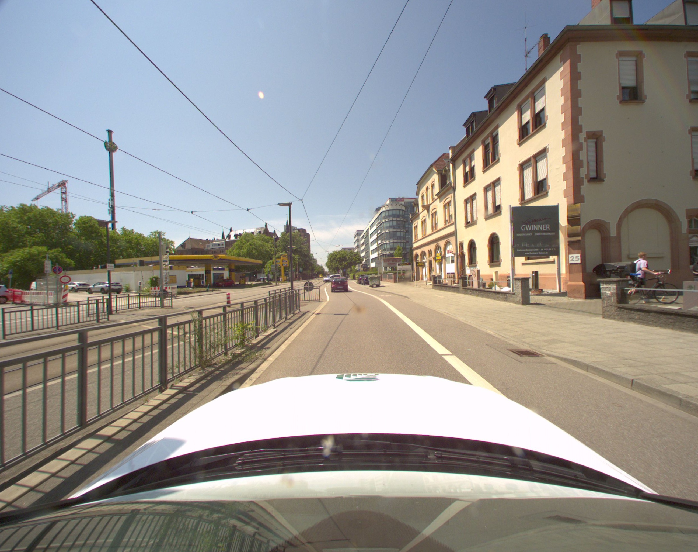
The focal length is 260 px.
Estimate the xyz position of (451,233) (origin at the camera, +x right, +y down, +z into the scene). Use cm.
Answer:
(920, -379, 2461)

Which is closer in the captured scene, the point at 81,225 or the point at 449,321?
the point at 449,321

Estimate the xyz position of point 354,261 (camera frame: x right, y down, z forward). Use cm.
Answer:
(25, -393, 7779)

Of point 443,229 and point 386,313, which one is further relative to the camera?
point 443,229

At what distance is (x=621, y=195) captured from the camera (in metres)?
11.4

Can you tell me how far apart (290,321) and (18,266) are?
66.1 meters

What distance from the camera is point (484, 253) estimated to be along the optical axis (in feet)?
62.1

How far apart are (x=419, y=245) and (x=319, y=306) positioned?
82.6ft

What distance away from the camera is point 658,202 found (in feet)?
37.5

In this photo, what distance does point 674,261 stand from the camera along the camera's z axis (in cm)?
1153

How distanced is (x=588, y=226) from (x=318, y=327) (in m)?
12.4

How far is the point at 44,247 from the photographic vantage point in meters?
48.4

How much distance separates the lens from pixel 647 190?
11419mm

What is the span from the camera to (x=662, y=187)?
37.5ft

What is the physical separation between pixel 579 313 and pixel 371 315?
21.0ft

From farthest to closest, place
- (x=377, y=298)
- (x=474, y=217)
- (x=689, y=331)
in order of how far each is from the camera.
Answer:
(x=474, y=217), (x=377, y=298), (x=689, y=331)

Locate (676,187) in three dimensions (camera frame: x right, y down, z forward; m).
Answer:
(14.13, -3.75, 11.43)

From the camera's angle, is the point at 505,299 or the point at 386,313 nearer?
the point at 386,313

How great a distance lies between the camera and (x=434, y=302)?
43.7ft

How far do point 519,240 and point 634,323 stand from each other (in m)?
6.08

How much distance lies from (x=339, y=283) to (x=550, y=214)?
1651cm

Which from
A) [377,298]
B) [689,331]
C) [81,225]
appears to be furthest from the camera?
[81,225]

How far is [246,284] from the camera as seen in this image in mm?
49390
